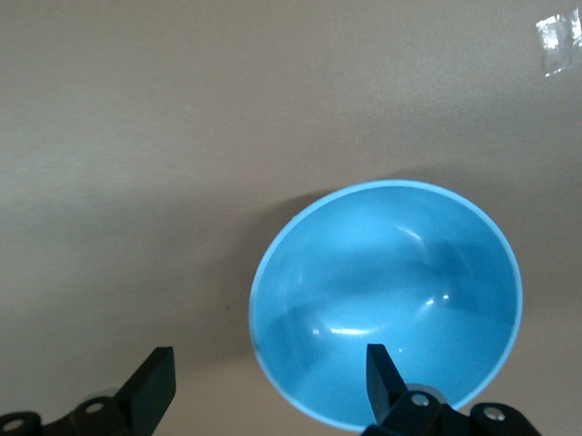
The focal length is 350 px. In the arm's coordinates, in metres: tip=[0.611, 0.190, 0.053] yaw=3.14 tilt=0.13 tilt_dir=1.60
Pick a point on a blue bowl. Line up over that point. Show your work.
Blue bowl: at (396, 263)
Spot straight below the gripper: (273, 336)
Error right in the picture ~ 0.072 m
Error up in the picture ~ 0.025 m
Picture right, in the arm's axes = (cos(yaw), sin(yaw)) = (cos(3.14), sin(3.14)) = (-1.000, 0.002)
Picture up, in the arm's axes = (-sin(yaw), cos(yaw)) = (-0.002, -1.000)
Move = error right * picture right + error up * picture up = 0.072 * (-1.000, 0.002) + 0.025 * (-0.002, -1.000) = (-0.072, -0.025) m
Target = tip + move = (0.611, 0.190) + (-0.072, -0.025) = (0.539, 0.165) m
Length of the move = sqrt((-0.072)**2 + (-0.025)**2) = 0.076 m
Lined up before moving (within 0.02 m)? 0.076 >= 0.02, so no
